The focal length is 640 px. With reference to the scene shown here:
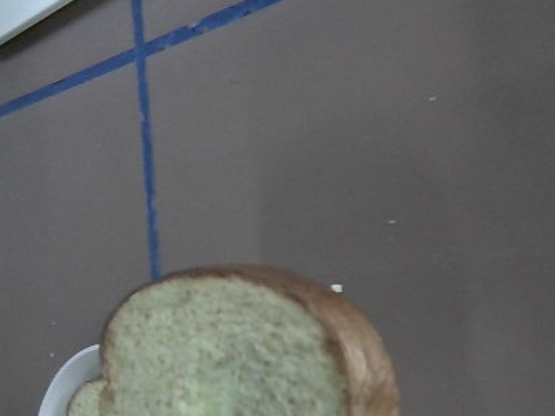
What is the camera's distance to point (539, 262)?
0.901 ft

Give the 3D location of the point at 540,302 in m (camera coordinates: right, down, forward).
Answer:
(0.116, 0.042, 0.273)

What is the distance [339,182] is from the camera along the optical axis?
13.46 inches

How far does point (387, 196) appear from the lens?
323 millimetres

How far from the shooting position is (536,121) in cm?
27.8

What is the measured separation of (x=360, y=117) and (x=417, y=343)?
120mm

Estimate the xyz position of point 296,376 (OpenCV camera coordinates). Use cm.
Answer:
(0.4, 3.8, 14.4)

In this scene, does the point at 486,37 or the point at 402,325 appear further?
the point at 402,325

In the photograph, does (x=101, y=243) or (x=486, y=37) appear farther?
(x=101, y=243)

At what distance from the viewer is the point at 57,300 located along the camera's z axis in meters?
0.50

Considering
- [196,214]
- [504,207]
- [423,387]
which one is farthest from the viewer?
[196,214]

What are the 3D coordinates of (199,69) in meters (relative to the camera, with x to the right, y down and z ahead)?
(-0.049, -0.088, 0.411)

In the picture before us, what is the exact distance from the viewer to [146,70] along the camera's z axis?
0.44 m

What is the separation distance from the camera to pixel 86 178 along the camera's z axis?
48.0 centimetres

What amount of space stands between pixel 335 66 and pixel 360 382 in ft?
0.77

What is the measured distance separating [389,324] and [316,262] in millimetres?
55

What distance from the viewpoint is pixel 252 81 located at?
1.254 feet

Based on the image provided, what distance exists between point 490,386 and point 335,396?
0.17 metres

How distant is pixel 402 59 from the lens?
0.32 meters

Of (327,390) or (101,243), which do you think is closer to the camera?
(327,390)

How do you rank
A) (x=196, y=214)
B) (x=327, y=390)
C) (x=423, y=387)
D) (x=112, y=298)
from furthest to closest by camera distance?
(x=112, y=298)
(x=196, y=214)
(x=423, y=387)
(x=327, y=390)

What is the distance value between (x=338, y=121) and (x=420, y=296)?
0.10 meters

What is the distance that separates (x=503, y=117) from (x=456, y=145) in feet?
0.08
